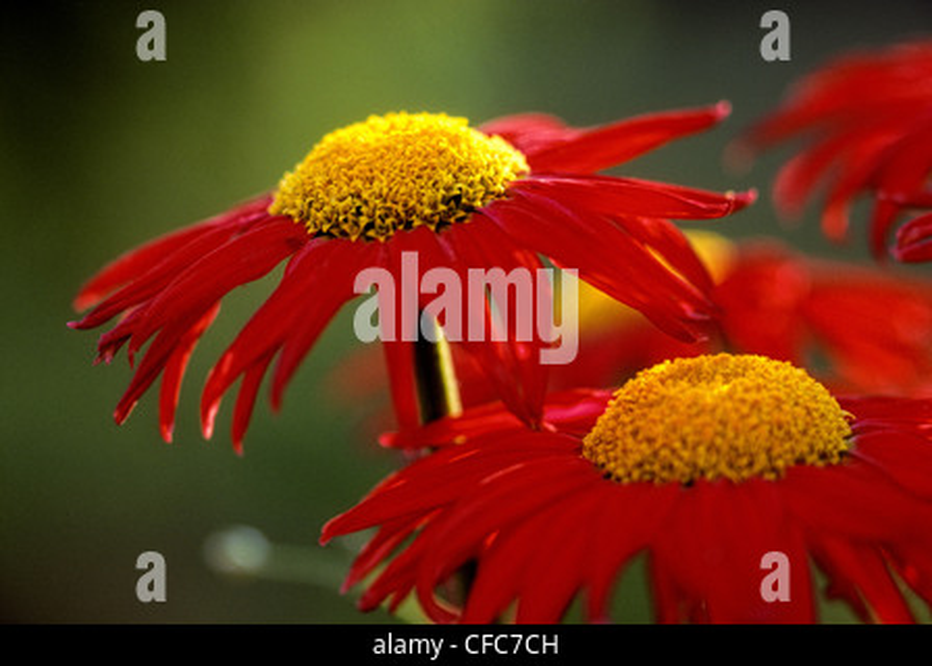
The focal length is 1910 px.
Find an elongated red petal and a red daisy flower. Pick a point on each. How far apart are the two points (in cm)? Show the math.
Elongated red petal: pixel (623, 140), depth ≈ 18.0 cm
Red daisy flower: pixel (421, 217), depth ≈ 16.5 cm
Offset in the image plane ≈ 2.0 cm
Depth offset = 18.0 − 16.5 = 1.5 cm
Distance = √(offset in the image plane² + depth offset²) = √(2.0² + 1.5²) = 2.5 cm
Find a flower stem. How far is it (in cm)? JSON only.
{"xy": [435, 377], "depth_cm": 16.9}
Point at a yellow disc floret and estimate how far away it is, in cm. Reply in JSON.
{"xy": [716, 423], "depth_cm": 15.1}
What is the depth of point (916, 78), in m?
0.22
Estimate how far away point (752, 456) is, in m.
0.15
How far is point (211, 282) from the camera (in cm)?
16.1
